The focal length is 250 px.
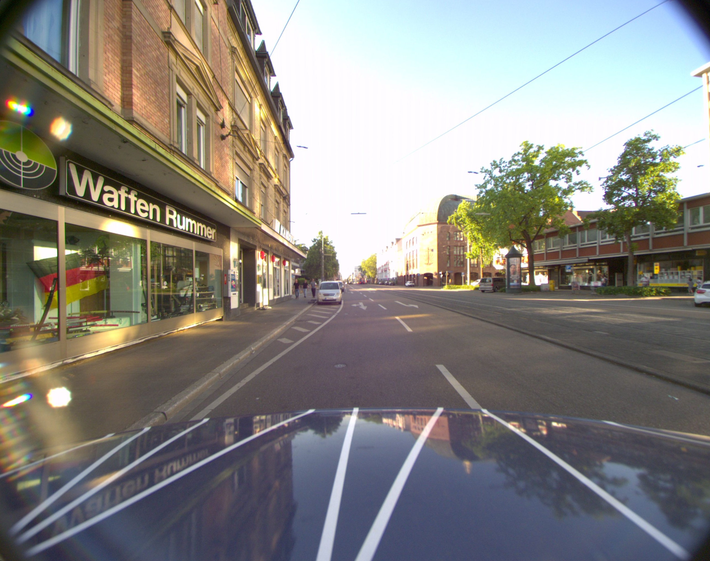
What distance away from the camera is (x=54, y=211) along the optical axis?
3.92 m

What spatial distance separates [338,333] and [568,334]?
644 cm

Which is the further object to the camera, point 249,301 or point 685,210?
point 685,210

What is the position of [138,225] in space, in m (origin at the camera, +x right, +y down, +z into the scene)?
(-4.66, -1.24, 5.34)

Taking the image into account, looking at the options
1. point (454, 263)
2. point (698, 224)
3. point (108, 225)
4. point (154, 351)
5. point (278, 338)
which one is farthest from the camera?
point (454, 263)

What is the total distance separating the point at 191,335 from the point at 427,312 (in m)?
9.64

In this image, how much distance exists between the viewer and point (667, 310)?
506 inches

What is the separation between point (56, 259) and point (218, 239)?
15.1 ft

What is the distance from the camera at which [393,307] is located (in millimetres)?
14880

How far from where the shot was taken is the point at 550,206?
24.4 meters

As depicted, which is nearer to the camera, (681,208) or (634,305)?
(634,305)

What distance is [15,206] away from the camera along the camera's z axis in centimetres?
349

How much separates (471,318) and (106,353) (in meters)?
10.5

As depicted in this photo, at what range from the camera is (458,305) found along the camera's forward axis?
48.1ft

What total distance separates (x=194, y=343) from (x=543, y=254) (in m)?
42.0

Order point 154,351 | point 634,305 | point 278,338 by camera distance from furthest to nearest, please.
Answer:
point 634,305 > point 278,338 > point 154,351

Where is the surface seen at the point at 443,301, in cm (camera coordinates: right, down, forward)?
(606, 126, 1728)

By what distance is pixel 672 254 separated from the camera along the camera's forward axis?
23.1 meters

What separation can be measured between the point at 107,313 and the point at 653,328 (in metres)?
14.7

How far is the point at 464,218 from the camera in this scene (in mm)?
39110

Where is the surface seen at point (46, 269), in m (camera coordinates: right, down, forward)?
(-4.67, -0.21, 3.76)

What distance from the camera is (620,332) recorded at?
6991 mm

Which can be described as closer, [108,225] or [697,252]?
[108,225]
